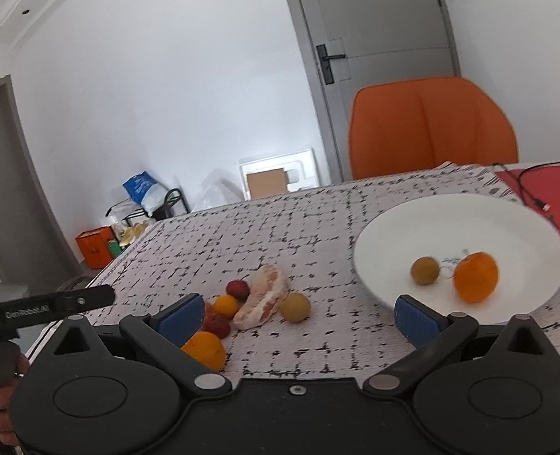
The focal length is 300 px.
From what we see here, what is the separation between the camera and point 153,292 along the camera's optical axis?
14.38 inches

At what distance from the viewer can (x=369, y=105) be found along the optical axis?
687mm

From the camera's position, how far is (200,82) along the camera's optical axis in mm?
1642

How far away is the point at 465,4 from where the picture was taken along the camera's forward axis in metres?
0.93

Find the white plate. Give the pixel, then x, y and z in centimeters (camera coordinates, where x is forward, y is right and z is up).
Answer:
(468, 221), at (28.7, 21.2, 0.6)

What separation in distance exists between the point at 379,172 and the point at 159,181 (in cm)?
176.1

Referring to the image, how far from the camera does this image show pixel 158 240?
0.54 meters

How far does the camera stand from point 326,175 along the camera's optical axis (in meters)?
1.78

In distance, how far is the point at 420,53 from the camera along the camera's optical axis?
132.8 centimetres

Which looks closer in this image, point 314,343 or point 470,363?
point 470,363

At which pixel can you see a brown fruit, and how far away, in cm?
(424, 270), 23.9 cm

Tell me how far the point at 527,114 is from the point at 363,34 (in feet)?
3.21

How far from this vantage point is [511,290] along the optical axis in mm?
197

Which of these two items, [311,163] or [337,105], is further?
[311,163]

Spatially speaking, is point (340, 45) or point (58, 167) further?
point (58, 167)

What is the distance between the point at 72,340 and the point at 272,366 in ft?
0.60

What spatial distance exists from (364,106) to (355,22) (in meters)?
1.06

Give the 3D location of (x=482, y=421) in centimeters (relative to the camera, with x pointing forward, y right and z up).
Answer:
(3.6, 3.7, -3.6)

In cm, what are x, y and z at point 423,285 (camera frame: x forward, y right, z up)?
(24.7, 13.1, -5.4)
